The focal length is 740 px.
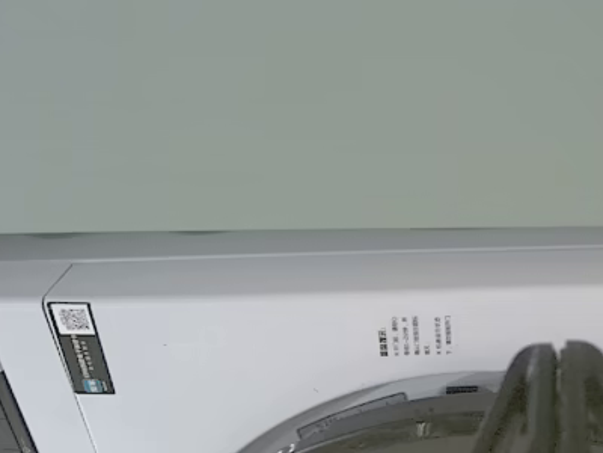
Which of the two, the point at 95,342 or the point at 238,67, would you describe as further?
the point at 95,342

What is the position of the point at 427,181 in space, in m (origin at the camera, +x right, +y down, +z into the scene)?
(0.076, -0.028, 0.465)

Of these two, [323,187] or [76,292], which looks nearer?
[323,187]

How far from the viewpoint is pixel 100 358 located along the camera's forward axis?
54.0 centimetres

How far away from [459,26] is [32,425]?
393 mm

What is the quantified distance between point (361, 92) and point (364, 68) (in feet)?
0.045

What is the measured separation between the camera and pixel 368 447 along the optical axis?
0.494m

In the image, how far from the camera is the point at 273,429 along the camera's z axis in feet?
1.768

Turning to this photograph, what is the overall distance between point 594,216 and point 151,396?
12.58 inches

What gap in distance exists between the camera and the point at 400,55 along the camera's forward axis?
1.440 feet

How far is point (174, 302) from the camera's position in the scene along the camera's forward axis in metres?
0.511

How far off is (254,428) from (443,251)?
184 mm

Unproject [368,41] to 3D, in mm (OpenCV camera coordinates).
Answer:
(38, -104, 440)

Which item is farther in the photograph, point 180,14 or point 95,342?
point 95,342

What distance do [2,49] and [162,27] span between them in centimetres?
8.6

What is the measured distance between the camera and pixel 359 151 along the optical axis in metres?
0.465

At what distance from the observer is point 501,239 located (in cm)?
48.5

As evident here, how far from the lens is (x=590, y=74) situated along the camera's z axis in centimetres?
42.2

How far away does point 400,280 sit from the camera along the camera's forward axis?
0.484 metres

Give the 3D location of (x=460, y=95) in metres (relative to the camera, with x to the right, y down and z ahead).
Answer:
(0.091, -0.078, 0.441)

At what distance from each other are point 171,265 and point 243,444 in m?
0.135
